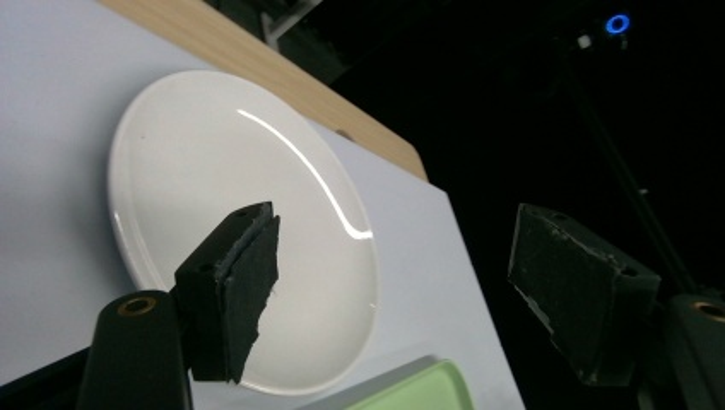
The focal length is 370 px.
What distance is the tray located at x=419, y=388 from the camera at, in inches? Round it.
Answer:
Roughly 12 inches.
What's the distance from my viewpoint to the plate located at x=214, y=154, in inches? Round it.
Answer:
The camera is 9 inches from the plate located at x=214, y=154.
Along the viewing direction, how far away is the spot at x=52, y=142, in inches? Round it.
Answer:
Looks like 6 inches.
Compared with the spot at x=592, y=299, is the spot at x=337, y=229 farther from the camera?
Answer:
Yes
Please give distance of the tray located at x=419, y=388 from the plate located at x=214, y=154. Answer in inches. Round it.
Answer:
10 inches
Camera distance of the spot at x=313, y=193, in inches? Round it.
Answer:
About 12 inches.
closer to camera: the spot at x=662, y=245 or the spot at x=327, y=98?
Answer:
The spot at x=327, y=98, it seems.
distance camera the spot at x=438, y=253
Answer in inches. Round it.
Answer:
I'd say 19 inches.
